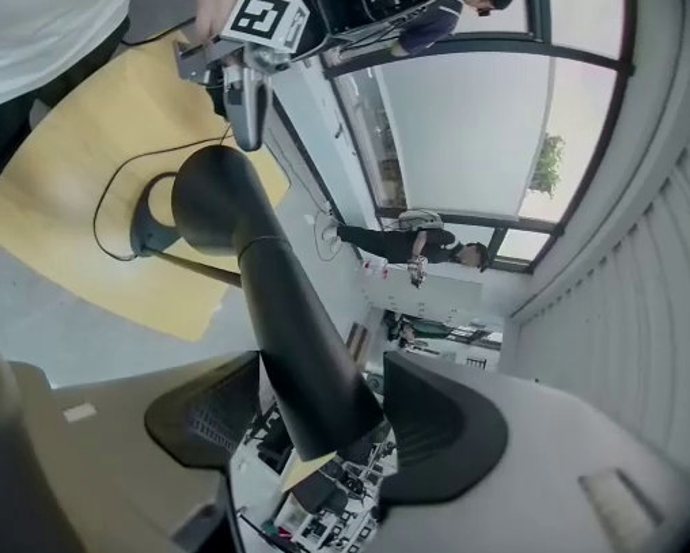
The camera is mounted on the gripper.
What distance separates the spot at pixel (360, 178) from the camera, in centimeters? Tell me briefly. The depth of the spot at pixel (360, 178) is 201.9 cm.
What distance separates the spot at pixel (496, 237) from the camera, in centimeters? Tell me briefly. The depth of the spot at pixel (496, 237) is 216.4 cm.
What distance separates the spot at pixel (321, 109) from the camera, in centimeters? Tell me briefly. The depth of the spot at pixel (321, 109) is 126.9 cm.
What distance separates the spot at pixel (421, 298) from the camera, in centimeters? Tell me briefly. The depth of the spot at pixel (421, 298) is 283.3 cm.
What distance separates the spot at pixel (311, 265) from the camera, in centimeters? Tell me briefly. The depth of the spot at pixel (311, 265) is 219.1 cm.
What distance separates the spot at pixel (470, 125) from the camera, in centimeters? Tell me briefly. The depth of the spot at pixel (470, 125) is 125.4 cm.
